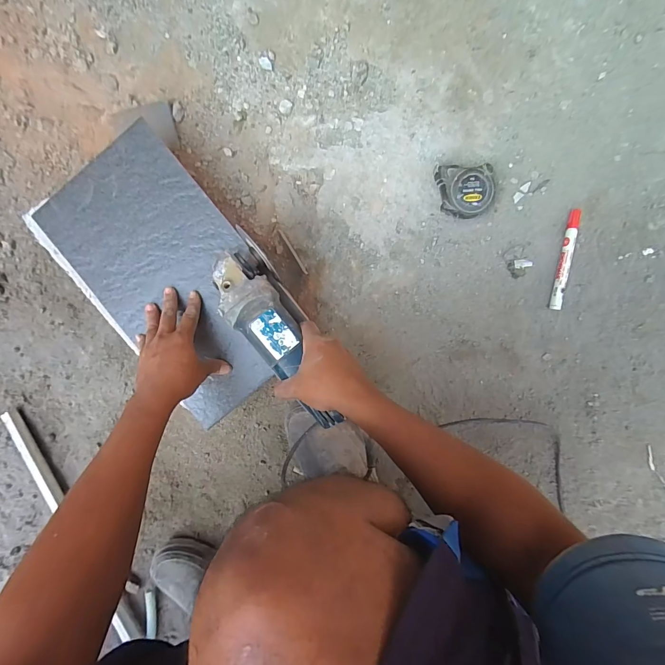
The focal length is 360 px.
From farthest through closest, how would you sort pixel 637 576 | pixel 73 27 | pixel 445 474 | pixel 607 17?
pixel 73 27 → pixel 607 17 → pixel 445 474 → pixel 637 576

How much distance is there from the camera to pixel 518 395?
0.581 metres

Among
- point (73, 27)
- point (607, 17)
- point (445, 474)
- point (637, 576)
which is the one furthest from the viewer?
point (73, 27)

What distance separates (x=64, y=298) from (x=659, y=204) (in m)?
0.965

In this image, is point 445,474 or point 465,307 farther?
point 465,307

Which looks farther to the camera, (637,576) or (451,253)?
(451,253)

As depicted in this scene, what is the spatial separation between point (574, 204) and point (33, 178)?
2.928ft

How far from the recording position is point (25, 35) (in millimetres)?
609

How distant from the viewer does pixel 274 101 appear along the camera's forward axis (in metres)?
0.548

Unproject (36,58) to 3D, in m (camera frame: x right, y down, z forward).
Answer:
(-0.499, -0.462, 0.608)

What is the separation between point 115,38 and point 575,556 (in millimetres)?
887

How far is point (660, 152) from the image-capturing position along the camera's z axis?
51.5cm

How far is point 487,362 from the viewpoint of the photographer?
0.579 meters

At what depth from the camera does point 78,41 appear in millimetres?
597

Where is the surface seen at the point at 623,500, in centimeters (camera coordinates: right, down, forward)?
(47.0, 27.1, 58.1)

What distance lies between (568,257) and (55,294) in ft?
2.789

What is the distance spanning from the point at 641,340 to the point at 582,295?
0.112m

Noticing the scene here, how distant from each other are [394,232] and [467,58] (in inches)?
10.39

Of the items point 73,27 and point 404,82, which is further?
point 73,27

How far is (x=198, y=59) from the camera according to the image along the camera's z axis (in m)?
0.553

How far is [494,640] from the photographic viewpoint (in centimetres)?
26.6

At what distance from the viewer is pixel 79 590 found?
26.9cm

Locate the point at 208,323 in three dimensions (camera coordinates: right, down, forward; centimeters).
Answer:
(-17.9, -1.3, 51.9)
